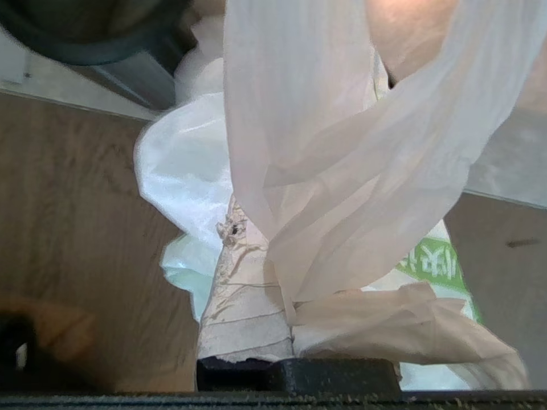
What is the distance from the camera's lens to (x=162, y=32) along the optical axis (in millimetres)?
310

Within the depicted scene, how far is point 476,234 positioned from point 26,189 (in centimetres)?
78.9

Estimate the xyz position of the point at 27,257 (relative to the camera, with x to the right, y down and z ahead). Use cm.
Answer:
(-45.3, 9.6, 63.7)

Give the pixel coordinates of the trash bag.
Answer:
[343,171]

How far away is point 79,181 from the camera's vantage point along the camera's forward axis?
623mm

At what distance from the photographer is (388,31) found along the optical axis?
61.2 cm

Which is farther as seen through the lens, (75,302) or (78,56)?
(75,302)

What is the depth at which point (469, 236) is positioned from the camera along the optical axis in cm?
64.9

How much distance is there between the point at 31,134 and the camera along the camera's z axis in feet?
2.009

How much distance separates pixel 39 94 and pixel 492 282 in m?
0.848

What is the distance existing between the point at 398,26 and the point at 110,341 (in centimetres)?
74.7

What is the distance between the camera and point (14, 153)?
2.018ft

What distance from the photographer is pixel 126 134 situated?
24.26 inches

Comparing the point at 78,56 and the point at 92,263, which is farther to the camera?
the point at 92,263

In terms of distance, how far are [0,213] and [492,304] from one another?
0.891 metres

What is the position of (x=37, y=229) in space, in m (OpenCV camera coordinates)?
(-0.428, 0.044, 0.631)

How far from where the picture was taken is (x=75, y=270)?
0.641 m

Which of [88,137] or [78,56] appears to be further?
[88,137]
